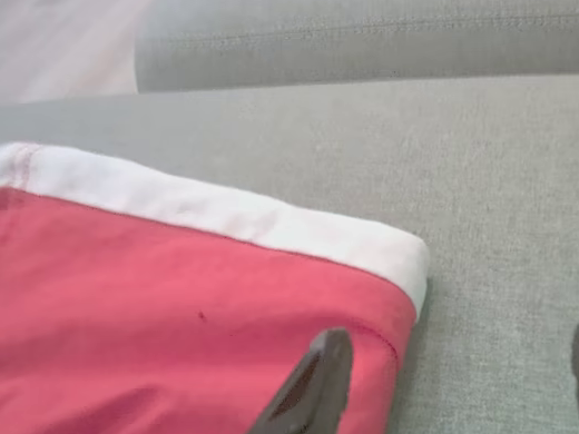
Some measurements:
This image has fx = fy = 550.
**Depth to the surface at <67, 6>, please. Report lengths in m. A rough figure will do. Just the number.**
1.78

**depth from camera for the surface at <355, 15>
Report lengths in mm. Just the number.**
501

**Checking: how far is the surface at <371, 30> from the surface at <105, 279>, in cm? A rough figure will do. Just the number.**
37

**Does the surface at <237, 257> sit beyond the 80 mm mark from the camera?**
Yes

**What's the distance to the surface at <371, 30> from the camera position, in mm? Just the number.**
494

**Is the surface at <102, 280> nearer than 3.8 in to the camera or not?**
No

